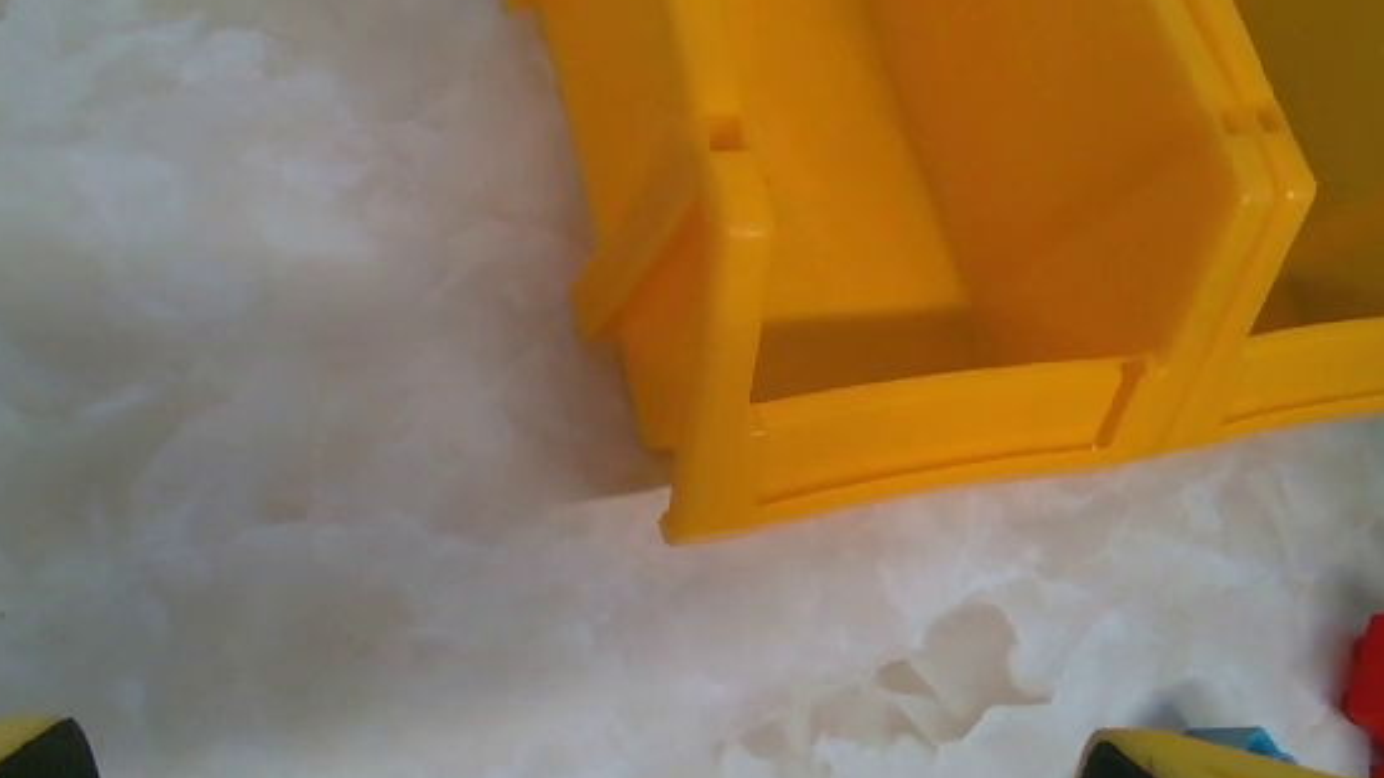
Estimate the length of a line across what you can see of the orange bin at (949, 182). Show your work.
Actual size ≈ 14.1 cm
Opposite edges: (586, 175), (1257, 55)
Size in pixels = √((1257 − 586)² + (175 − 55)²) = 682 px
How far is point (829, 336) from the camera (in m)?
0.24
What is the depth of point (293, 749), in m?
0.18
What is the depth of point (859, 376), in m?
0.24
